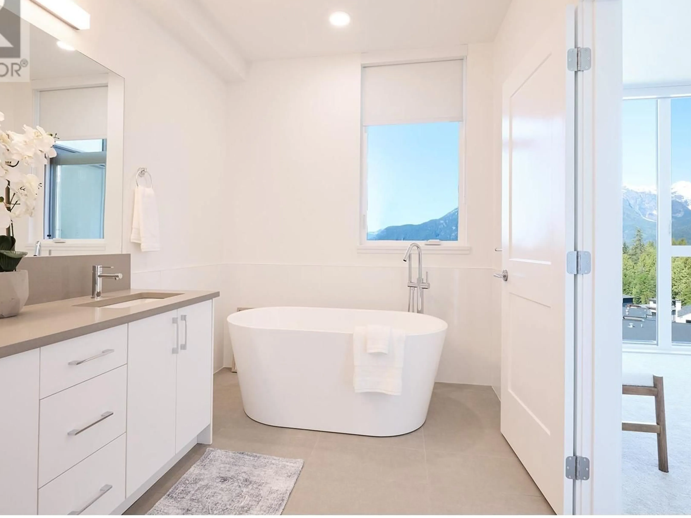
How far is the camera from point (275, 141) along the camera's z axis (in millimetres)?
3550

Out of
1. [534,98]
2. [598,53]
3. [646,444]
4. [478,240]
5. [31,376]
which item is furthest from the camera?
[478,240]

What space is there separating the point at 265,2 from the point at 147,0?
0.75m

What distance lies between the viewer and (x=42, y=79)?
1756mm

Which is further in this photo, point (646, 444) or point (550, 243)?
point (646, 444)

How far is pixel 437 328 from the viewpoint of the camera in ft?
8.49

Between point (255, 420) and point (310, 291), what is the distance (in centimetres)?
125

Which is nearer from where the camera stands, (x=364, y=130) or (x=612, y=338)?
(x=612, y=338)

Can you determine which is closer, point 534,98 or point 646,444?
point 534,98

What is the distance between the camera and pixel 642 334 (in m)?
4.27

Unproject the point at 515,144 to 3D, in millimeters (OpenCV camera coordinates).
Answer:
(963, -651, 2178)

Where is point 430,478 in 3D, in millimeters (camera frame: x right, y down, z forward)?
(415, 1071, 1962)

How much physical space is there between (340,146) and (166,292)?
1972 mm

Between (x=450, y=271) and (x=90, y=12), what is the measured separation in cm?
295

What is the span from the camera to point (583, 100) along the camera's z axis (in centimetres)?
155

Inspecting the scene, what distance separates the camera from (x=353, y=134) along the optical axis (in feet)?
11.2

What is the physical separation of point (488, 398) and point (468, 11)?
2.85 m

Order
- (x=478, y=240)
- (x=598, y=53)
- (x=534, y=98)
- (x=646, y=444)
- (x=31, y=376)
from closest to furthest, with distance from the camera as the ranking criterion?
(x=31, y=376) → (x=598, y=53) → (x=534, y=98) → (x=646, y=444) → (x=478, y=240)

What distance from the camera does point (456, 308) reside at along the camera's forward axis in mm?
3302

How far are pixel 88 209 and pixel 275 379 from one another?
145 centimetres

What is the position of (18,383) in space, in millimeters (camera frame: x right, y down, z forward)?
(-887, 335, 1072)

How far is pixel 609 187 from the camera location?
153 centimetres

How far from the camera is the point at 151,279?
2603 mm
